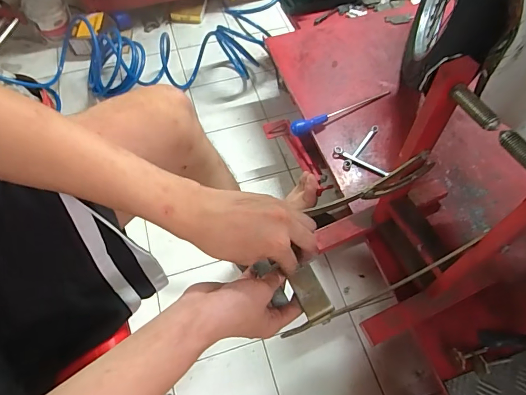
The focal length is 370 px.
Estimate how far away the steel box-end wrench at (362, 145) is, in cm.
83.5
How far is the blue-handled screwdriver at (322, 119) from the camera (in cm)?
86.2
